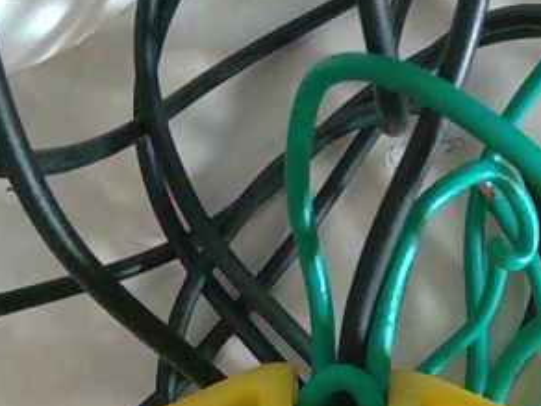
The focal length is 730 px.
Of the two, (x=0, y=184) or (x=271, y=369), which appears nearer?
(x=271, y=369)

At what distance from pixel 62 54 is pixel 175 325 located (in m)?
0.055

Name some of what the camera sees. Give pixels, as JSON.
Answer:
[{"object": "white plastic tray", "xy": [32, 8]}]

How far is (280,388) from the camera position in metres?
0.085

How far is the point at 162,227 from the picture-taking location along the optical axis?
0.387 ft

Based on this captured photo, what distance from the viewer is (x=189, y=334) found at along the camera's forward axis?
12.1 cm

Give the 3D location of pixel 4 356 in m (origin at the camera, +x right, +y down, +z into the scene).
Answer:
(-0.044, 0.026, 0.129)

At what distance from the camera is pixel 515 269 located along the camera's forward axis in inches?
4.14

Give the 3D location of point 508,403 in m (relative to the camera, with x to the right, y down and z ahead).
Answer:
(0.036, 0.030, 0.109)

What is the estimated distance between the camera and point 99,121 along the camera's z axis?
0.132 meters

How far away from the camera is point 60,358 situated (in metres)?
0.127

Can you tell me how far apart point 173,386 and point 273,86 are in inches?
2.04

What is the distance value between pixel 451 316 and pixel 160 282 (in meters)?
0.048

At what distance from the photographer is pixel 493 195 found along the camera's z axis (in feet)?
0.344

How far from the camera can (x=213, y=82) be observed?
0.127 meters
